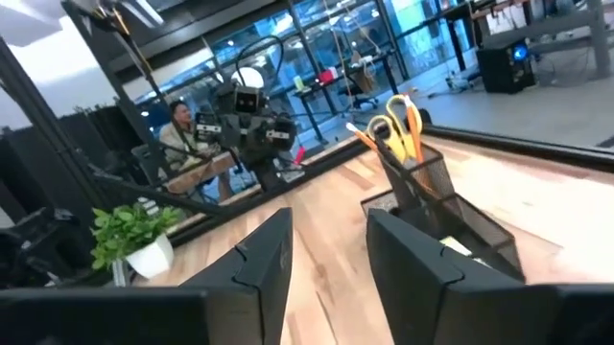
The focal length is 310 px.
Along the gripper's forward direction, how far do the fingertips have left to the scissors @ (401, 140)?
~33.1 cm.
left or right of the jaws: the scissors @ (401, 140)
Right.
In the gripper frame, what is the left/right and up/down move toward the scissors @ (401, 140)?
Right 12.2 cm, down 5.7 cm.
